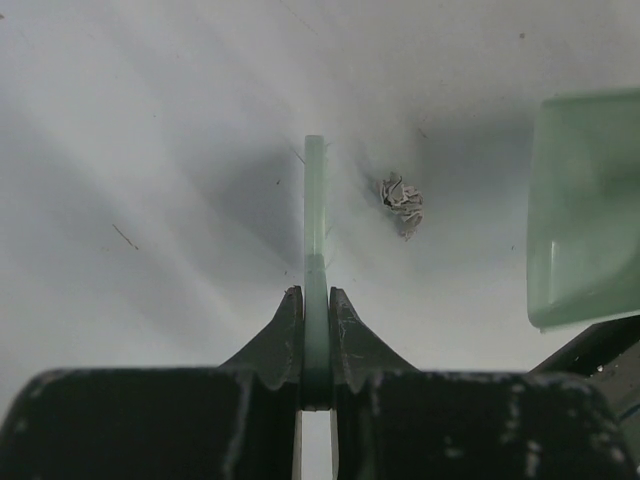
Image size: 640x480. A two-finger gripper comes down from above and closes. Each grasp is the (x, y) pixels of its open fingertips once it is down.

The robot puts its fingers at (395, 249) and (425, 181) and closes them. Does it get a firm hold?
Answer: Yes

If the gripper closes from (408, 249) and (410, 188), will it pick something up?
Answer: No

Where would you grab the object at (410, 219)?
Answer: [[387, 215], [430, 217]]

